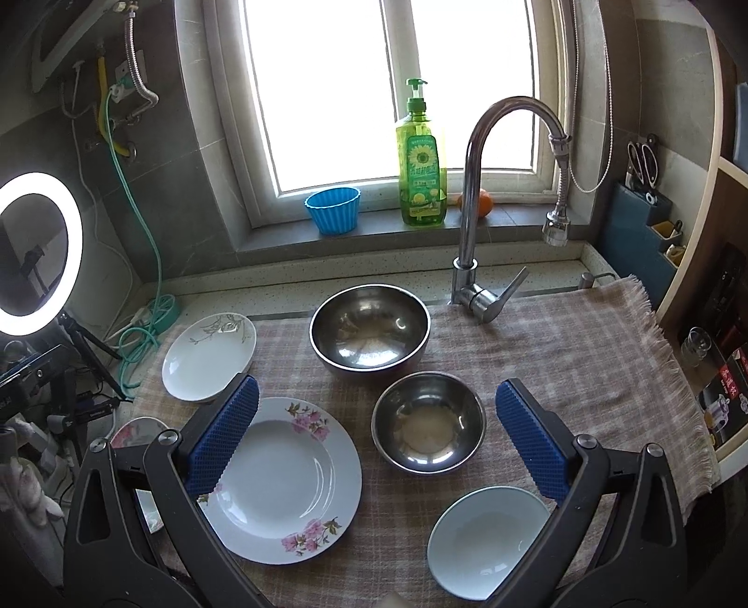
Give me the direct distance from the large steel bowl at <370, 326> to the leaf-pattern plate at <207, 356>.
0.283 metres
Which is farther from the spot the photo was taken from, the large steel bowl at <370, 326> or the blue cup?
the blue cup
Grasp planning: width of the blue cup?
0.094 metres
Give me the direct distance from the pink-flowered plate at <284, 472> to the tap at <473, 195>.
0.401 metres
Tell me: the small steel bowl at <427, 424> or the green soap bottle, which is nearer the camera?
the small steel bowl
